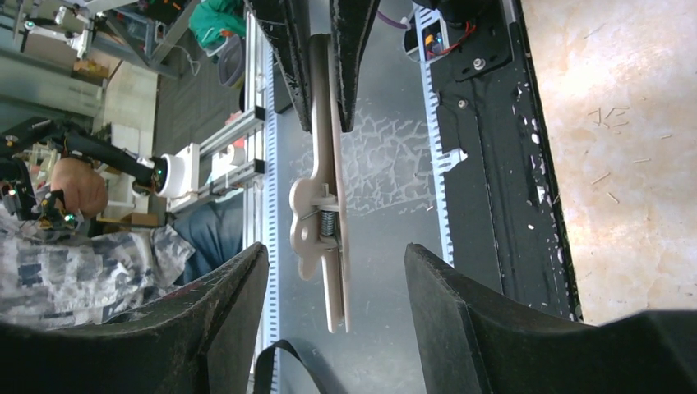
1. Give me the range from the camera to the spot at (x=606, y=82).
That's 34.2cm.
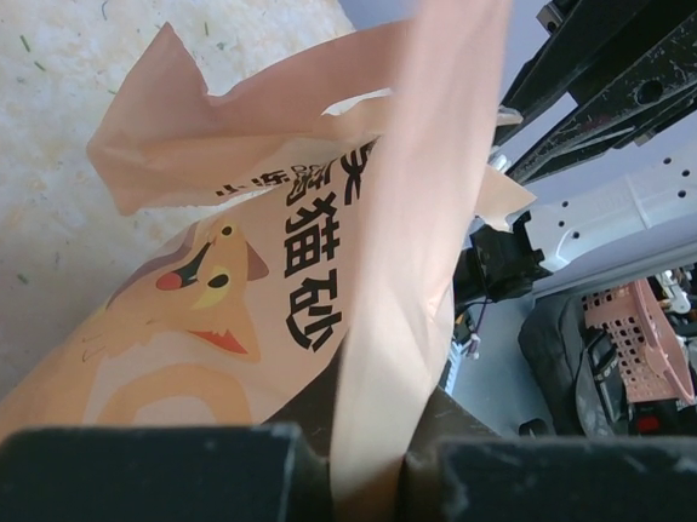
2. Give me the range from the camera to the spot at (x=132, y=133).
That's 18.0cm.
